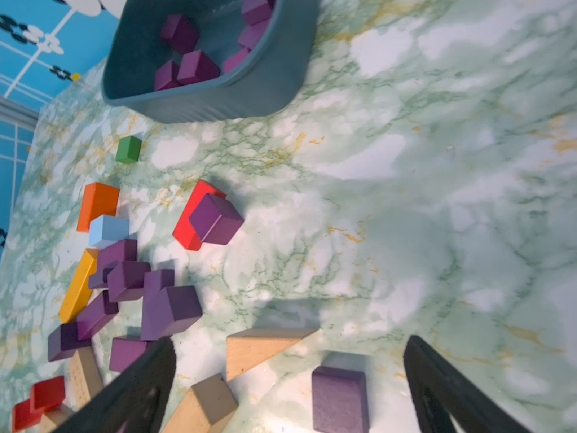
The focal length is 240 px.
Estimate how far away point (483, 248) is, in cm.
13.6
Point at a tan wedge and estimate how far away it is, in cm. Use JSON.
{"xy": [260, 349], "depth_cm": 15.4}
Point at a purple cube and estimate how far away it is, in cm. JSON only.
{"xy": [339, 397], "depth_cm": 14.1}
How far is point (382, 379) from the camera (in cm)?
14.6
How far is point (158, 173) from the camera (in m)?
0.295
